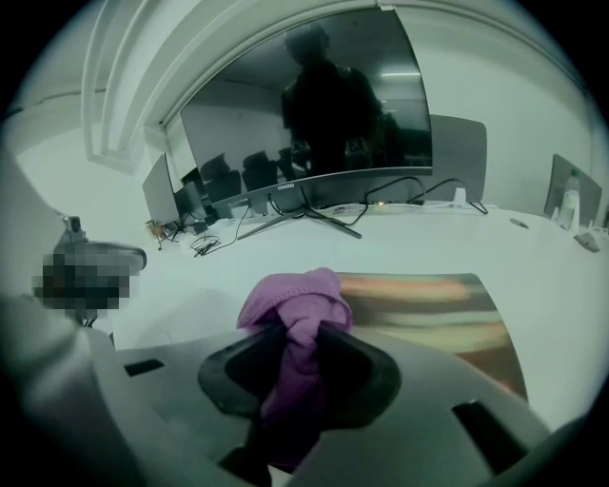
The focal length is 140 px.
How far from the camera would you say pixel x=428, y=298 is, in cm? -> Maybe 11.9 cm.
What's the range from the camera to the purple cloth @ x=291, y=304, in cm? -> 9.5 cm.
closest to cam between pixel x=276, y=138 and pixel x=300, y=195? -> Pixel x=276, y=138, by the look of it.
Find the depth of pixel x=269, y=266. In cm, please. -> The camera is 24.7 cm from pixel x=269, y=266.
